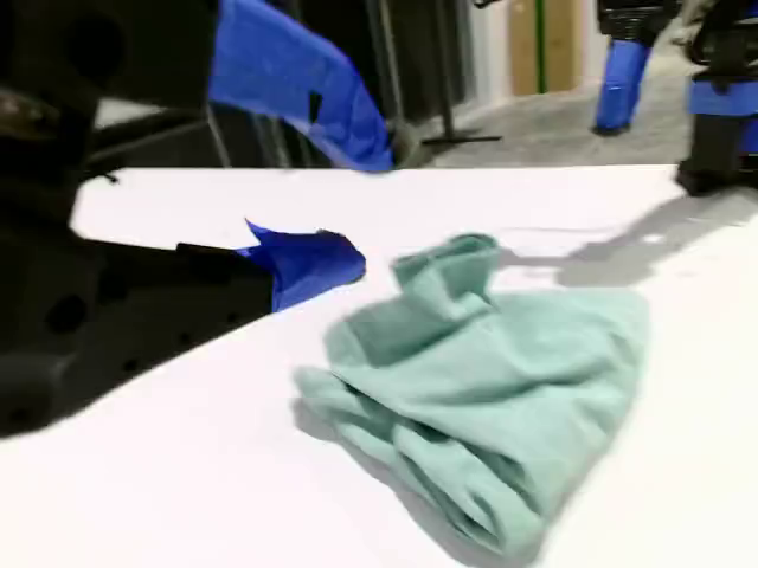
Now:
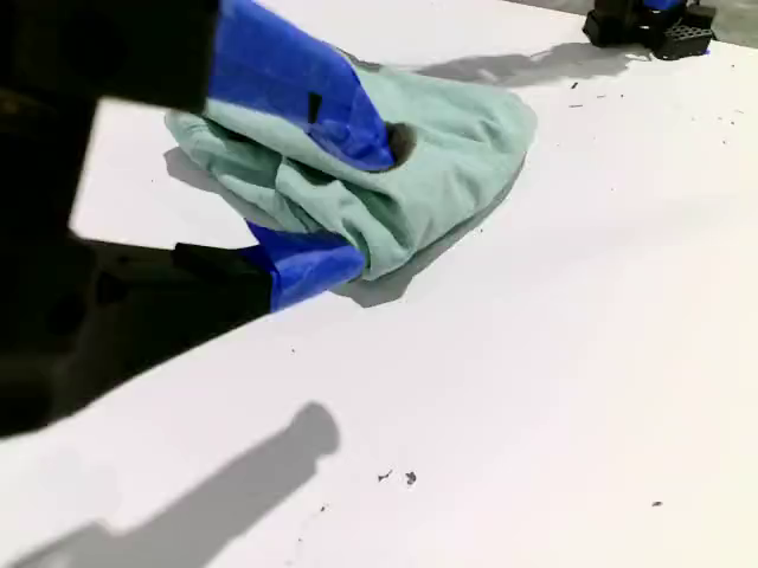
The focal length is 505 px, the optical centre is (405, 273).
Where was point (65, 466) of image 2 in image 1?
out of view
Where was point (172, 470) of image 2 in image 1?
out of view
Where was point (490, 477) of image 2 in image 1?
out of view
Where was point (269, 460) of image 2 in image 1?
out of view
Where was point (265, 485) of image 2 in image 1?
out of view
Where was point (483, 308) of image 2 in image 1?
[700, 551]
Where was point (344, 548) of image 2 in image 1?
out of view
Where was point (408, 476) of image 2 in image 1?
out of view
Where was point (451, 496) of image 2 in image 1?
out of view
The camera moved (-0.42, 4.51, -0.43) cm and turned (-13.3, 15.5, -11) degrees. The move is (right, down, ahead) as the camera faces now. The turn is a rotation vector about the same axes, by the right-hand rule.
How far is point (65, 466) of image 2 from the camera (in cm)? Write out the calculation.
Same point in image 1: out of view, so can't triangulate
Estimated depth ≈ 13.5 cm
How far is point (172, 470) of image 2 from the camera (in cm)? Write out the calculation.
Same point in image 1: out of view, so can't triangulate
Estimated depth ≈ 13.6 cm
